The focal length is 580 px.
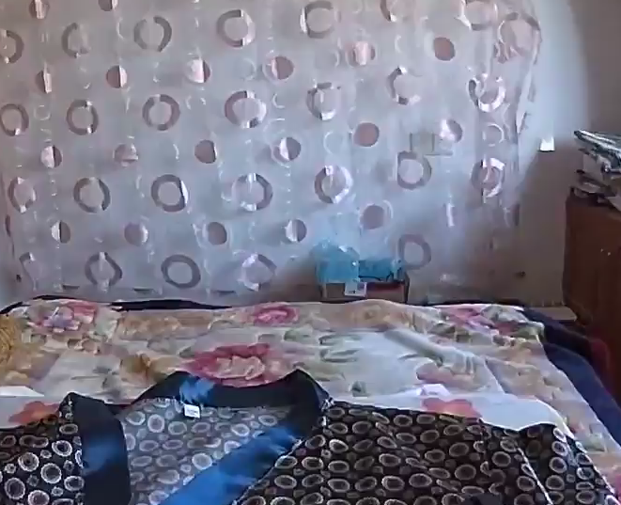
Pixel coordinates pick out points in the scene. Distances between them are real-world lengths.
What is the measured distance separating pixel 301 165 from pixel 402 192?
0.383 m

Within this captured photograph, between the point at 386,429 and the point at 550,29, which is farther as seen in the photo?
the point at 550,29

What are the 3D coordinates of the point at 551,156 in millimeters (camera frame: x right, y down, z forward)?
(939, -388, 2097)

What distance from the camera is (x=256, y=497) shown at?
340 millimetres

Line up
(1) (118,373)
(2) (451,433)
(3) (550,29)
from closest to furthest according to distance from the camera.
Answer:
(2) (451,433)
(1) (118,373)
(3) (550,29)

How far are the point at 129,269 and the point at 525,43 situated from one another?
1769 mm

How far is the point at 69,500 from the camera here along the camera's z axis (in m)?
0.328

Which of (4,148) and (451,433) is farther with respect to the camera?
(4,148)

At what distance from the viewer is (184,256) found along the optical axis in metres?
2.174

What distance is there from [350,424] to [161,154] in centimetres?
182.6

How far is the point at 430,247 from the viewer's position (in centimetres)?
214.7

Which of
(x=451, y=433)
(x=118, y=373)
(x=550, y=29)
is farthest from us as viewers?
(x=550, y=29)

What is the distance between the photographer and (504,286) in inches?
85.51

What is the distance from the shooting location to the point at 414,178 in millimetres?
2110

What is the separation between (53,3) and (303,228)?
1.313 meters

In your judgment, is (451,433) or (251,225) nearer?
(451,433)

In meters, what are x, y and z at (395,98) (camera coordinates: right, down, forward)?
(0.317, -0.560, 2.047)

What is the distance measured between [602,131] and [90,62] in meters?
1.991

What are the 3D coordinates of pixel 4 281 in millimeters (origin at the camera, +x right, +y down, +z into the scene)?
(-1283, 98, 2202)

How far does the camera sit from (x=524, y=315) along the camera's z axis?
1.435 meters

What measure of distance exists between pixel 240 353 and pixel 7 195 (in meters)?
1.443

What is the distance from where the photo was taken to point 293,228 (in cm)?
215.7

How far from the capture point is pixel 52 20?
6.418ft
